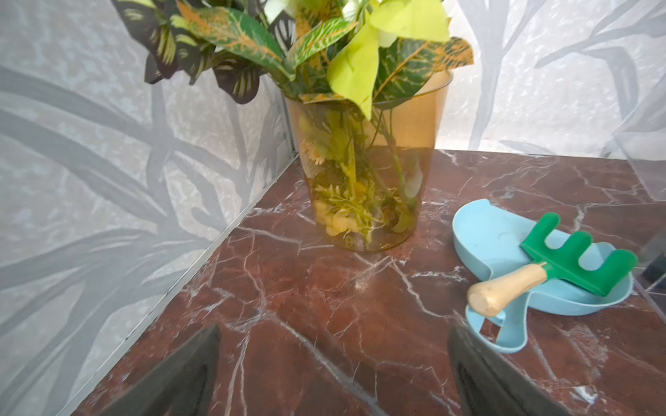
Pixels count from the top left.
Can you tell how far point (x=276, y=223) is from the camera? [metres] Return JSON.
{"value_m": 0.339}
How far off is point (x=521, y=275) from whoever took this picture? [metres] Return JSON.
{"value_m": 0.193}
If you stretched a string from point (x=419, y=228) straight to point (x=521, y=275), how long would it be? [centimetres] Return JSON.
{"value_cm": 12.1}
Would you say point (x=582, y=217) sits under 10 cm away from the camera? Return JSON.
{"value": false}
